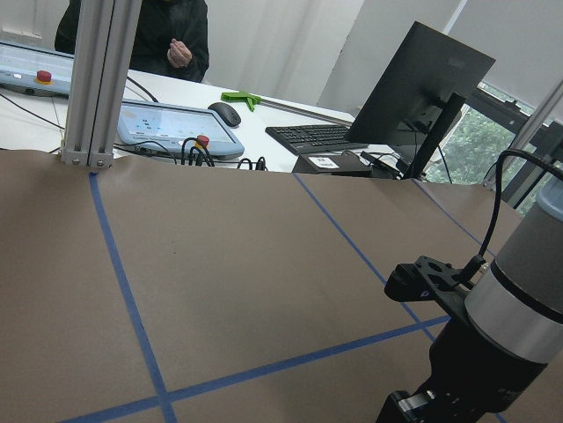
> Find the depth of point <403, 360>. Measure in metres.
approx. 0.533 metres
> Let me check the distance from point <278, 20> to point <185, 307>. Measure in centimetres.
approx. 247.6 centimetres
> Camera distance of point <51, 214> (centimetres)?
approx. 49.8 centimetres
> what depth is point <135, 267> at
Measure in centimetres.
approx. 48.4 centimetres
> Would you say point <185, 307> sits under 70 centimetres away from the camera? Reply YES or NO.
YES
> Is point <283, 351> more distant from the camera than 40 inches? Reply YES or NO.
NO
